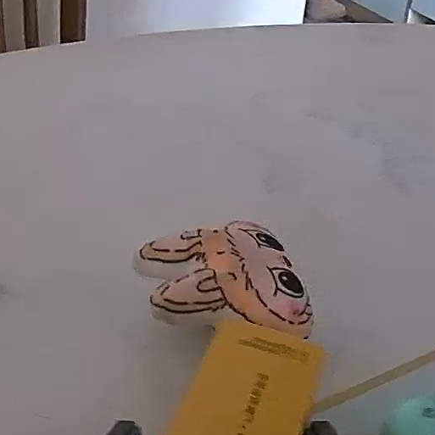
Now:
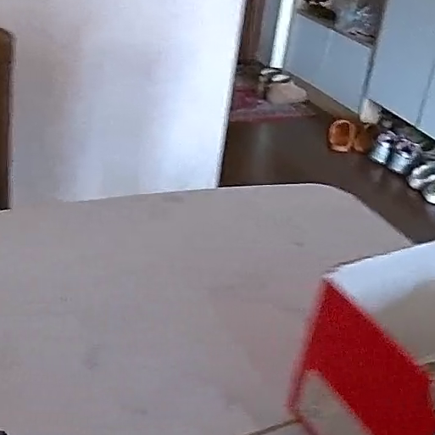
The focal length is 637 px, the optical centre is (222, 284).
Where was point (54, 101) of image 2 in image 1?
out of view
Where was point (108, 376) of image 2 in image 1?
[420, 197]
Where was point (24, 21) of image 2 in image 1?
out of view
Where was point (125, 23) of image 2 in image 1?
out of view
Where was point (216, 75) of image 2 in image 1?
out of view
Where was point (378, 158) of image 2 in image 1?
hidden
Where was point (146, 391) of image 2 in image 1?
out of view
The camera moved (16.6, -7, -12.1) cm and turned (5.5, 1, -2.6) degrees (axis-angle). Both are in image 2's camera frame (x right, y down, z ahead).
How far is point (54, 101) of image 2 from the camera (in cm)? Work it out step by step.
In image 1: out of view, so can't triangulate
Depth ≈ 120.8 cm
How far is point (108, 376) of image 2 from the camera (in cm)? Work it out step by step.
In image 1: (420, 197)
Lens distortion: too large to triangulate
Depth ≈ 41.7 cm
